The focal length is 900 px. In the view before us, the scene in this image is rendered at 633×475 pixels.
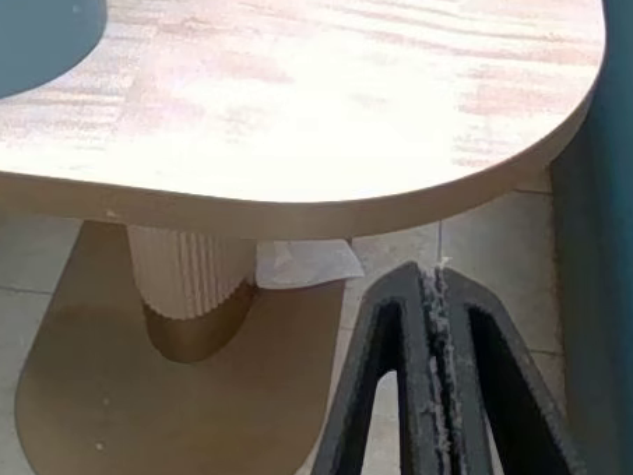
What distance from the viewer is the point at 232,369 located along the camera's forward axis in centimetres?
118.8

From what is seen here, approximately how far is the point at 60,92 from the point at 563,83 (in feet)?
0.696

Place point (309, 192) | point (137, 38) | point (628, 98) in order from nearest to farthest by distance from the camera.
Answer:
1. point (309, 192)
2. point (137, 38)
3. point (628, 98)

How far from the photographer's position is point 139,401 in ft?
3.767

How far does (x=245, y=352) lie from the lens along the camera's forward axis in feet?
3.960

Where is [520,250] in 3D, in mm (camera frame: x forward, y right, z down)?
(1361, 305, 21)

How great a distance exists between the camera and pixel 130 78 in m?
0.388

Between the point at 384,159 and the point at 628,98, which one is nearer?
the point at 384,159

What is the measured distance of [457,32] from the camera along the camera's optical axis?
1.386ft

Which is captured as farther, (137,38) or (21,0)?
(137,38)

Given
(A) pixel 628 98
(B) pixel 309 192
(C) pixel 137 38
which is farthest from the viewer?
(A) pixel 628 98

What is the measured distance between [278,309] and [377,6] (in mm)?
855

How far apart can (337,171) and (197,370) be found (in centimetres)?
87.2

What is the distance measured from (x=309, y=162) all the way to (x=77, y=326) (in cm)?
94.4

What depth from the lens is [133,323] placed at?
1238mm

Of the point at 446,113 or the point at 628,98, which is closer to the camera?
the point at 446,113

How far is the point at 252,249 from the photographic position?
1173 millimetres

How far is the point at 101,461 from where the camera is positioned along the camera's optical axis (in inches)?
42.82

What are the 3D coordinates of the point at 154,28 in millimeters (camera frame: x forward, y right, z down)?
(413, -71, -91)

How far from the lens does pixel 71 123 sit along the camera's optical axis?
36.6 cm

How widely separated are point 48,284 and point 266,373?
34.2 centimetres

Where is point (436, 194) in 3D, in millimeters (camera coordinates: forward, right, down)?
(352, 46, -16)

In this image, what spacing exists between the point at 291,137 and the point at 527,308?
38.72 inches
